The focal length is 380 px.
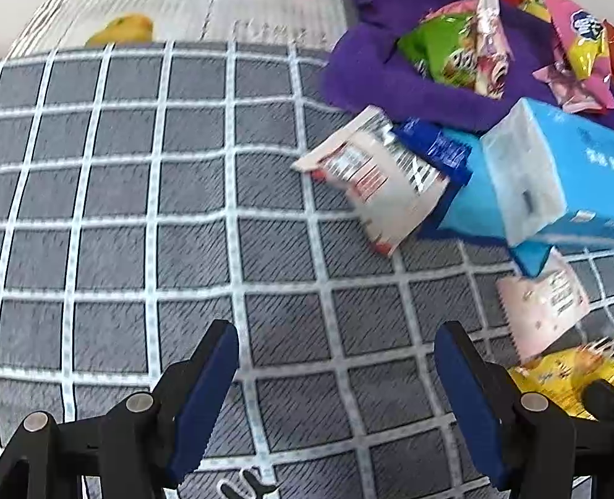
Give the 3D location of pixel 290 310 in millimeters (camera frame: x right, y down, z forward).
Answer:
(-8, 28, 177)

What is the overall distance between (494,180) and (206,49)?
21.5 centimetres

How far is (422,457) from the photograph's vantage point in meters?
0.153

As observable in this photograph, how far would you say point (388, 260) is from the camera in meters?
0.198

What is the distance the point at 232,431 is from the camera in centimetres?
14.7

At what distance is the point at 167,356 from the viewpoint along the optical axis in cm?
15.7

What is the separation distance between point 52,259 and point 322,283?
0.454 ft

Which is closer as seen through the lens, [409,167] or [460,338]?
[460,338]

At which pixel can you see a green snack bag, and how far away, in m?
(436,48), 0.220 m

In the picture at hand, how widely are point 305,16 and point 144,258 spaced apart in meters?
0.241

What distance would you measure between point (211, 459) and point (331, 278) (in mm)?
103

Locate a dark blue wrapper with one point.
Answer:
[436, 148]

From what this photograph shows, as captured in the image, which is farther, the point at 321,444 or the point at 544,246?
the point at 544,246

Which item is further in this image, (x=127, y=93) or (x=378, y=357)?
(x=127, y=93)

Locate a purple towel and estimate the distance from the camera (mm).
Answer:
(374,72), 207 mm

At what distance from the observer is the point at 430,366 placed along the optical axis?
0.177m

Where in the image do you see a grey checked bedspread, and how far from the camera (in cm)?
(97, 203), 17.8 cm

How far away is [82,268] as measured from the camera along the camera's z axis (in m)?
0.164

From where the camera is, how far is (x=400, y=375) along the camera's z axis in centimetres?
17.2

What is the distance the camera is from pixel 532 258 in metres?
0.217

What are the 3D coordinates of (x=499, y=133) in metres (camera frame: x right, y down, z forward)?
(0.131, -0.079, 0.229)
